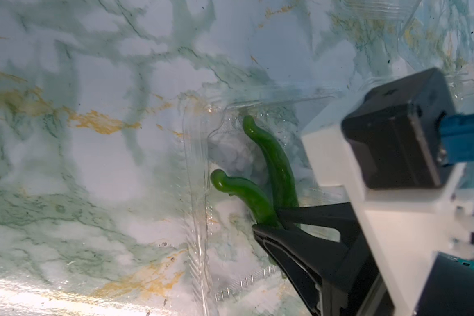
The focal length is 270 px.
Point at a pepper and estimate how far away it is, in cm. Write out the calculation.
Pixel: (235, 185)
Edge pixels: (216, 169), (280, 223)
Size in pixels = √((280 - 216)² + (223 - 169)²) = 84 px
Physical size ≈ 6.3 cm
Depth = focal length × physical size / size in pixels = 270 × 6.3 / 84 = 20.2 cm
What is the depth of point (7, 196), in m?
0.143
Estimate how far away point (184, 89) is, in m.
0.187
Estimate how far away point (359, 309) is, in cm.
14.2
